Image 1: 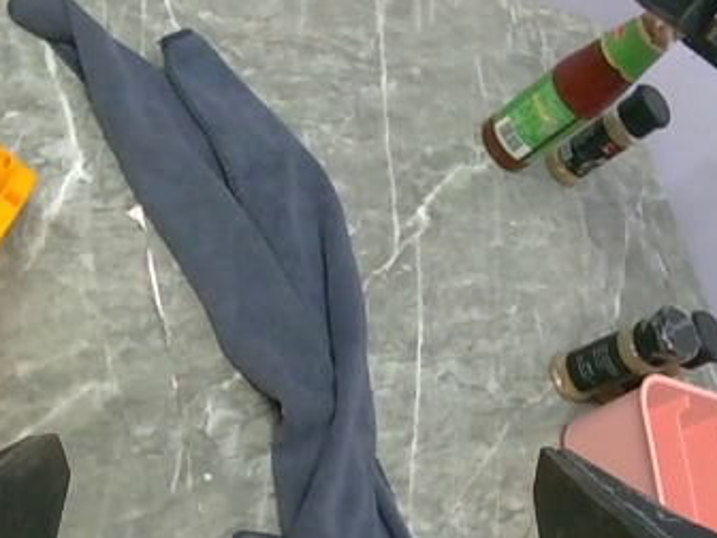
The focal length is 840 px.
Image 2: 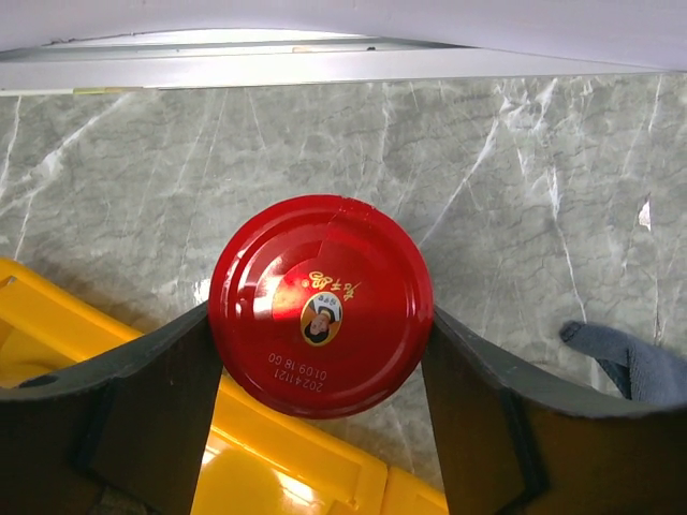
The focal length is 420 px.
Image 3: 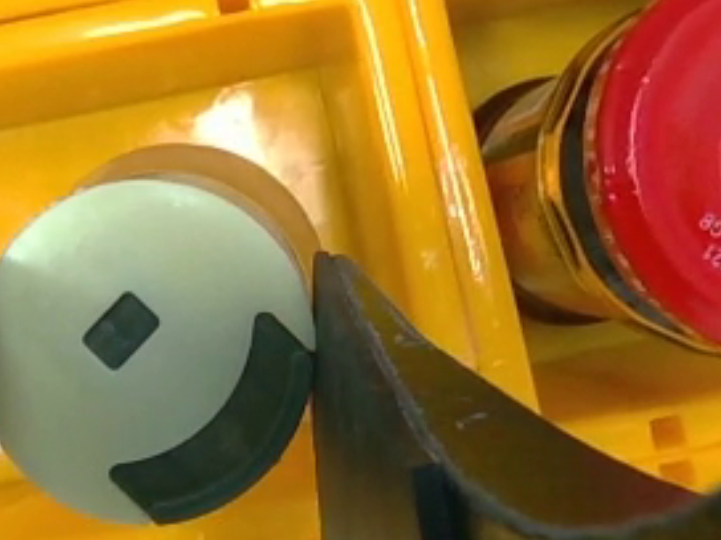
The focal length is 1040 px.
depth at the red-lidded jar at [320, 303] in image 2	12 centimeters
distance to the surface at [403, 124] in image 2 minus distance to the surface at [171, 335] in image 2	15 centimeters
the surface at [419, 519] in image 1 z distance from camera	51 centimeters
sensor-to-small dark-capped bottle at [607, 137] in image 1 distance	73 centimeters
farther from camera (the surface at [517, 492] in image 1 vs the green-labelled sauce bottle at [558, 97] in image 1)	the green-labelled sauce bottle at [558, 97] in image 1
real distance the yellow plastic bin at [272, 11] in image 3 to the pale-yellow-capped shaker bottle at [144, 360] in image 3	11 centimeters
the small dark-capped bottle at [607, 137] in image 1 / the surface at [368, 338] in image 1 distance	31 centimeters
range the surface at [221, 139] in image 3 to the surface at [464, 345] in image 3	10 centimeters
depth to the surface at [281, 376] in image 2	12 centimeters
